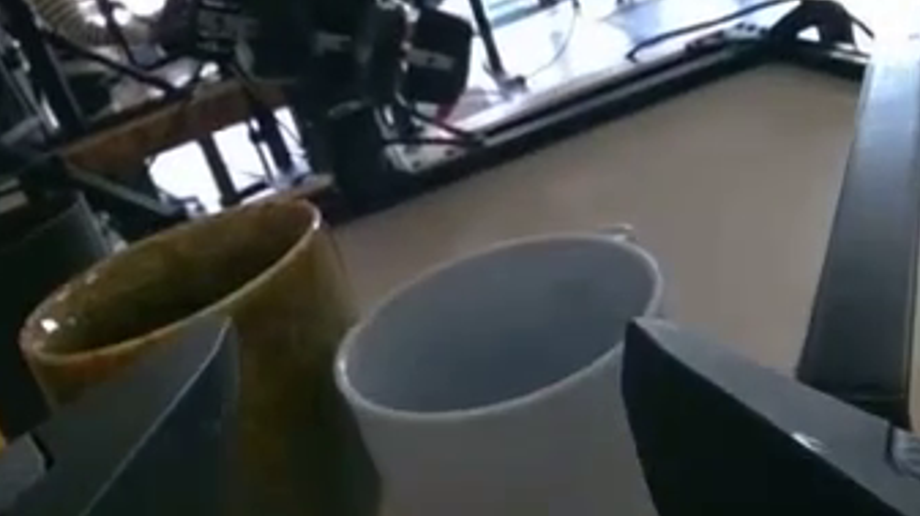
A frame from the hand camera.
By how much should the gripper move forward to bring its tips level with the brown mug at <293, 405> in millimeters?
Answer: Approximately 130 mm
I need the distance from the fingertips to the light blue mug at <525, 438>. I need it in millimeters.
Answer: Approximately 91 mm
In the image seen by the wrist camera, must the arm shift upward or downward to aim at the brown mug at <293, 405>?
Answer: Down
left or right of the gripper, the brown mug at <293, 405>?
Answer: Left
